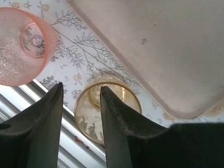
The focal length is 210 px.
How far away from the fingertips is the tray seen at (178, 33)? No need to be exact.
The gap is 19 centimeters.
